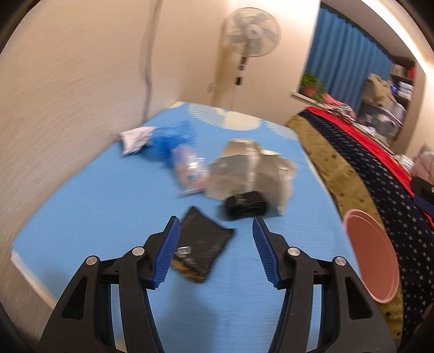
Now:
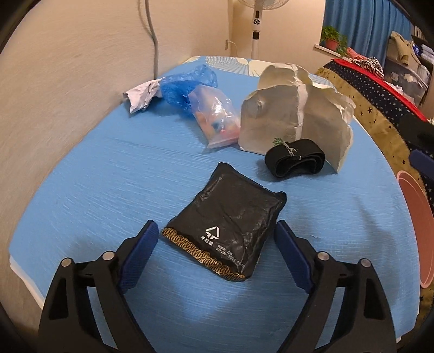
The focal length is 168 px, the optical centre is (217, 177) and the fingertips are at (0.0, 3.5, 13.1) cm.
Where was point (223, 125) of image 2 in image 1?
[195, 178]
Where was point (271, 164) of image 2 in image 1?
[227, 209]
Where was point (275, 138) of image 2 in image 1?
[232, 190]
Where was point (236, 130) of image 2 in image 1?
[205, 182]
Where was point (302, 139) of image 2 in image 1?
[252, 191]
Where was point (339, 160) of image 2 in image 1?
[280, 206]
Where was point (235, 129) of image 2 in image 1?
[204, 181]
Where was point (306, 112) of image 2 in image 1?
[258, 171]
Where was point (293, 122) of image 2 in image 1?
[245, 180]
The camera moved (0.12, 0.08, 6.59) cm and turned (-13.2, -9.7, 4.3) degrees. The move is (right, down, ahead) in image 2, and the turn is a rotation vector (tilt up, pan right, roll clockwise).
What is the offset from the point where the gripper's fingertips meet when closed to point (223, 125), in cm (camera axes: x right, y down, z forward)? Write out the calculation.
In image 1: (195, 178)
Lens distortion: too large to triangulate
Estimated depth: about 16.4 cm
Right of the camera: about 0.6 cm
Down from the camera: about -5.3 cm
Offset = (right, down, depth) - fingertips = (0.6, -5.3, 16.4) - (0.0, 3.5, 13.1) = (0.6, -8.8, 3.3) cm
Between the fingers? no
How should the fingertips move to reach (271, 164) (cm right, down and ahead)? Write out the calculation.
In image 1: (227, 209)
Lens distortion: too large to triangulate
Estimated depth: about 14.0 cm
Right of the camera: about 4.7 cm
Down from the camera: about -1.1 cm
Offset = (right, down, depth) - fingertips = (4.7, -1.1, 14.0) - (0.0, 3.5, 13.1) = (4.7, -4.6, 0.9) cm
Between the fingers? no
